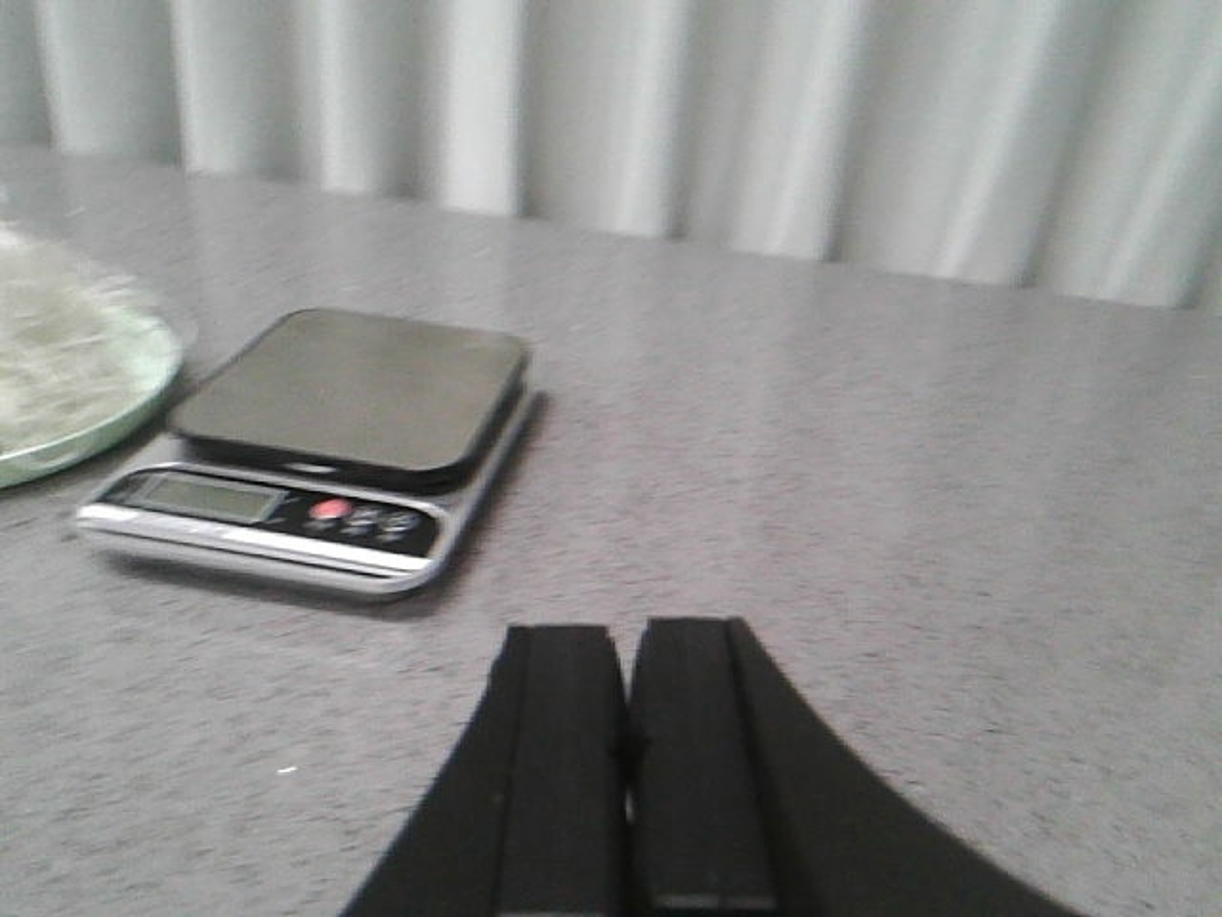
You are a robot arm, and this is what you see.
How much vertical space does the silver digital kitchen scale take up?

The silver digital kitchen scale stands 38 mm high.

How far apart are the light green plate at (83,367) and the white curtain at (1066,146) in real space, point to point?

The white curtain at (1066,146) lies at a distance from the light green plate at (83,367) of about 679 mm.

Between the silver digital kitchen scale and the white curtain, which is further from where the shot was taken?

Looking at the white curtain and the silver digital kitchen scale, the one further back is the white curtain.

